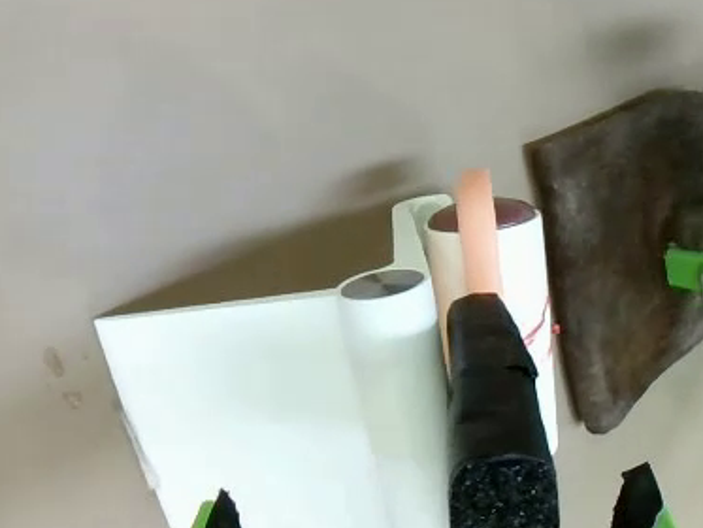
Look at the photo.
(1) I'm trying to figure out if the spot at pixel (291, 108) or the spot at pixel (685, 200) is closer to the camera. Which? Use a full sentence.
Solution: Comparing the spot at pixel (291, 108) with the spot at pixel (685, 200), the nearer to the camera is the spot at pixel (291, 108).
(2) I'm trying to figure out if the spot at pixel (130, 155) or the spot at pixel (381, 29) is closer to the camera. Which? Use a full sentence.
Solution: Comparing the spot at pixel (130, 155) with the spot at pixel (381, 29), the nearer to the camera is the spot at pixel (130, 155).
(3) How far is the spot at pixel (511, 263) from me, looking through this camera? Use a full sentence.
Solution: From where the picture was taken, the spot at pixel (511, 263) is about 9.2 inches away.
